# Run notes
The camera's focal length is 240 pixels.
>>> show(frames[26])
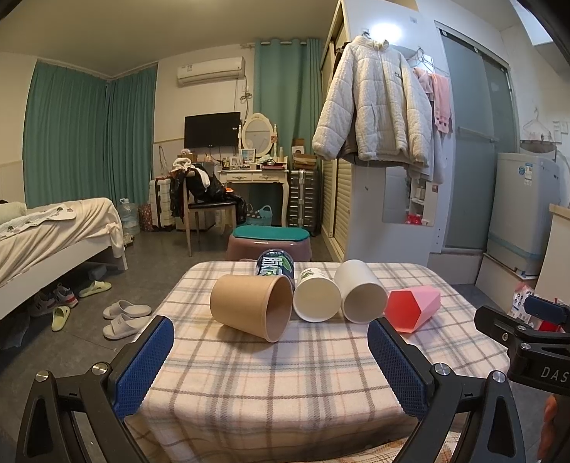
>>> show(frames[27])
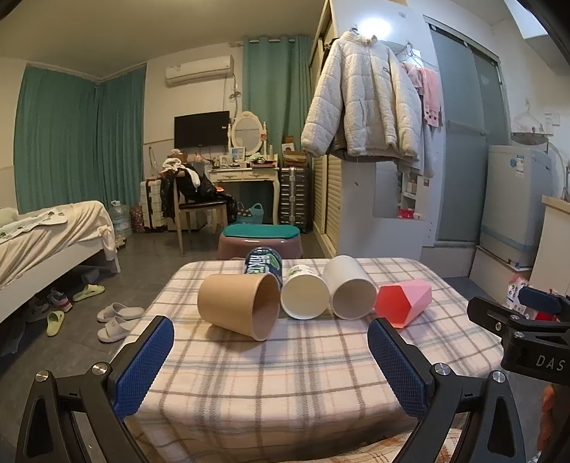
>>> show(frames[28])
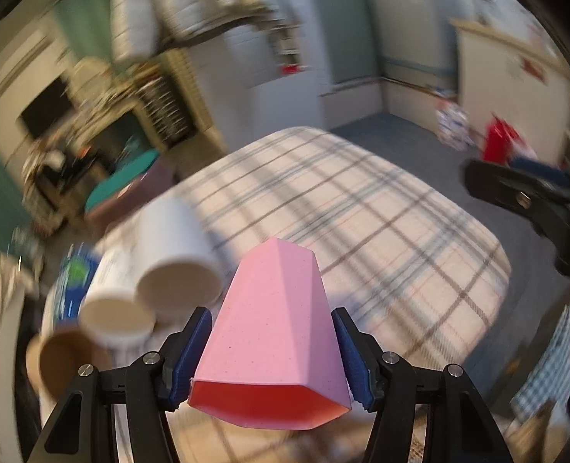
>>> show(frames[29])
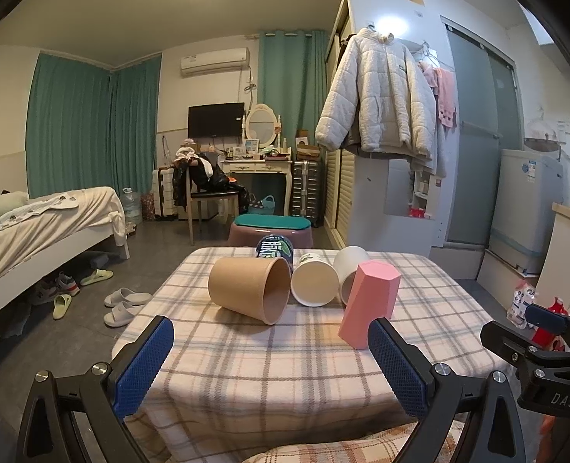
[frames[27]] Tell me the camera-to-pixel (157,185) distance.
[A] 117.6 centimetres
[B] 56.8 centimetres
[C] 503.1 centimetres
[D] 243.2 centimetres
D
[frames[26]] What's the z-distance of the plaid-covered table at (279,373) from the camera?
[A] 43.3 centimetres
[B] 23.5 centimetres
B
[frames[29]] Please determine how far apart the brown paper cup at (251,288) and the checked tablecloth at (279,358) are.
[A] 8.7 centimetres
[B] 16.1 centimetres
A
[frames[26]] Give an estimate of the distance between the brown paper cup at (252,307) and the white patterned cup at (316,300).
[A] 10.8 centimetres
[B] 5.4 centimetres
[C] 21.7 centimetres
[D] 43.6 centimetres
A
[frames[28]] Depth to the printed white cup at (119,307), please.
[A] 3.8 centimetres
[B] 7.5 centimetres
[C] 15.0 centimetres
C
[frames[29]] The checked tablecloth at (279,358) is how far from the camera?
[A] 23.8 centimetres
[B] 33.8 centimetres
A
